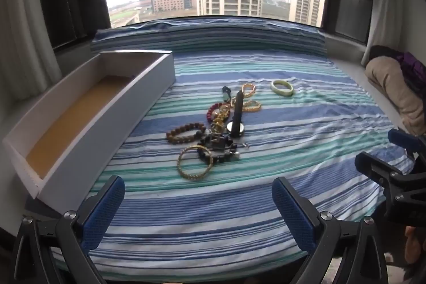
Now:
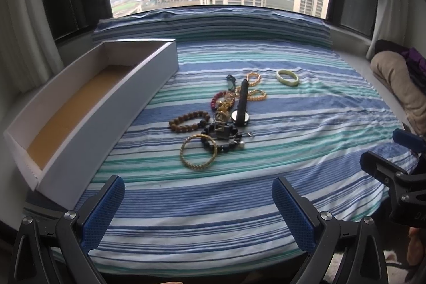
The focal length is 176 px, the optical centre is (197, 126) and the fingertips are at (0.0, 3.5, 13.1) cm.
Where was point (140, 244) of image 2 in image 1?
[139, 251]
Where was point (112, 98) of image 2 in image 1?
[110, 110]
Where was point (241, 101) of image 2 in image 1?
[237, 112]
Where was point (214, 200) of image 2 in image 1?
[210, 208]
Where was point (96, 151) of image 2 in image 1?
[95, 161]
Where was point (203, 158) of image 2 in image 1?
[199, 168]
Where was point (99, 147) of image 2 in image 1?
[98, 157]
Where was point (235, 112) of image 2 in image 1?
[230, 123]
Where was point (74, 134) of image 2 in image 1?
[74, 145]
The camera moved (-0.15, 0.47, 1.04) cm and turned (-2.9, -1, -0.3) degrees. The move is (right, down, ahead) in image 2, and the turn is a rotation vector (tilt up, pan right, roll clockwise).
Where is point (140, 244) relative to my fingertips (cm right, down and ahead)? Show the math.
Match in image 1: (139, 251)
Lens distortion: too large to triangulate
Depth ≈ 20.5 cm
Right of the camera ≈ -8.4 cm
Down from the camera ≈ 17.4 cm
From the fingertips = (right, down, depth) - fingertips = (-8.4, 17.4, 20.5) - (0.0, 3.5, 13.1) = (-8.4, 13.9, 7.4) cm
Would closing now pinch that exact spot? no
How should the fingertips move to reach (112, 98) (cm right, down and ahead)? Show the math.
Match in image 1: (110, 110)
Lens distortion: too large to triangulate
Depth ≈ 29.5 cm
Right of the camera ≈ -15.9 cm
Down from the camera ≈ -5.2 cm
From the fingertips = (right, down, depth) - fingertips = (-15.9, -5.2, 29.5) - (0.0, 3.5, 13.1) = (-15.9, -8.7, 16.4) cm
Would closing now pinch that exact spot? no
